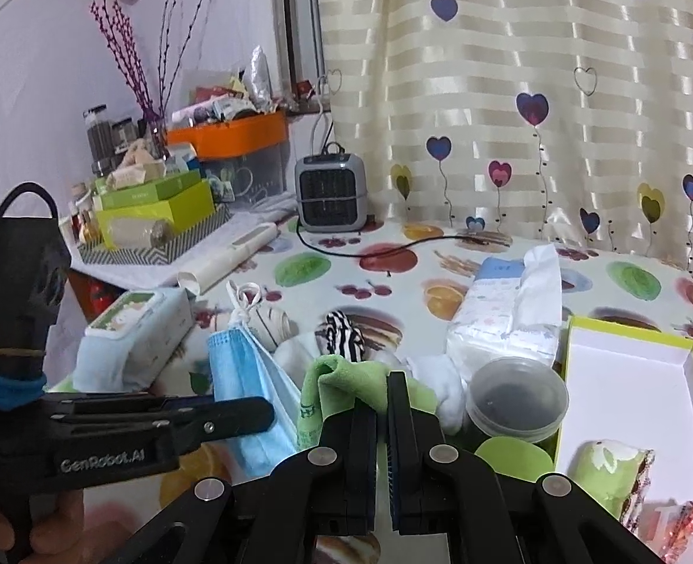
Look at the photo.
Question: Looking at this photo, what's the depth of pixel (156, 431) (millimeters)? Roughly is fine. Leave out the unit.
Answer: 108

Question: Looking at this photo, what's the depth of pixel (620, 130) (millimeters)? Roughly is fine. Leave out the unit.
Answer: 458

Question: Looking at this photo, what's the depth of pixel (542, 377) (millimeters)? Roughly is fine. Leave out the unit.
Answer: 211

Question: Looking at this photo, what's the depth of pixel (463, 46) (millimeters)? Roughly is fine. Leave out the unit.
Answer: 521

Question: Looking at this photo, what's the depth of pixel (157, 443) (millimeters)? Roughly is fine. Leave out the unit.
Answer: 106

Question: Looking at this photo, what's the depth of pixel (489, 251) (millimeters)? Roughly is fine. Leave out the unit.
Answer: 509

Question: Give an estimate of the distance between pixel (157, 443) and pixel (463, 46). I need it in millimeters. Roughly is fine. Leave out the unit.
Answer: 686

Question: Could you estimate how far pixel (362, 416) is from the camera (millimeters)? Roughly is fine. Leave out the unit.
Answer: 97

